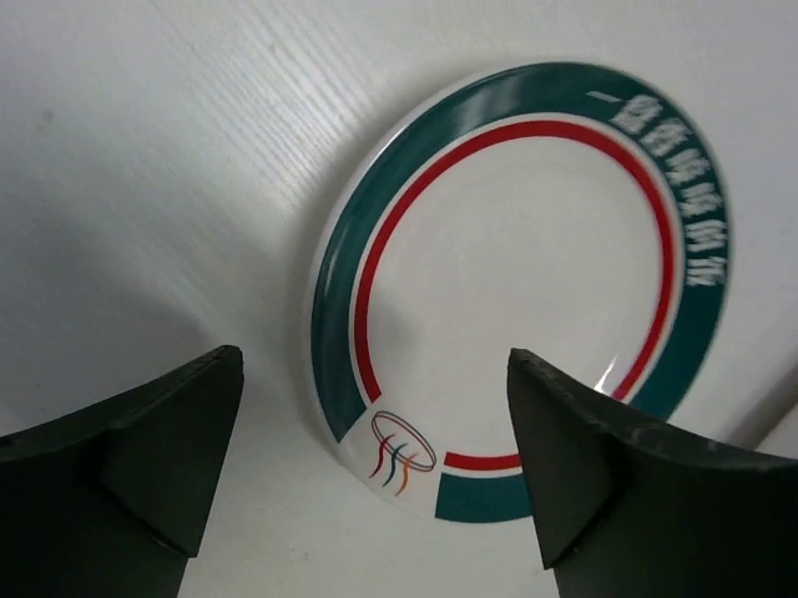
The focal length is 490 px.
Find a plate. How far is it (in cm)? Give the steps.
Location: (541, 212)
Edges: (323, 417), (706, 147)
Apparent span = sqrt((706 - 323)^2 + (417 - 147)^2) = 469 px
True span ≈ 20.0 cm
Depth = focal length * true span / apparent span = 490 * 20.0 / 469 = 20.9 cm
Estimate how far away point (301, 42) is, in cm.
16.7
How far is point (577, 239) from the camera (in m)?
0.218
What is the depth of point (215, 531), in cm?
20.2
